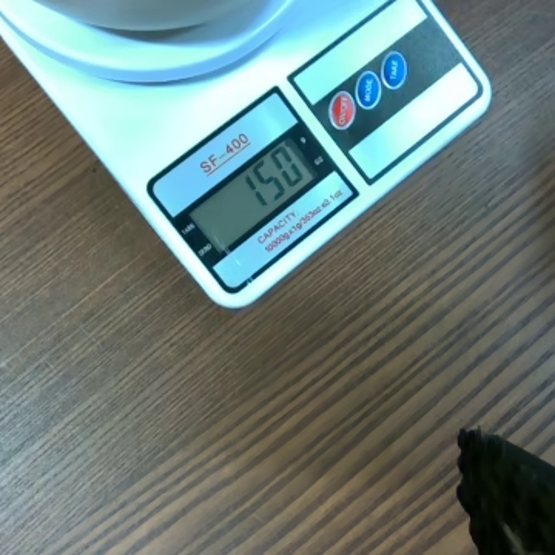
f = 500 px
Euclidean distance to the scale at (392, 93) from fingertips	6.7in
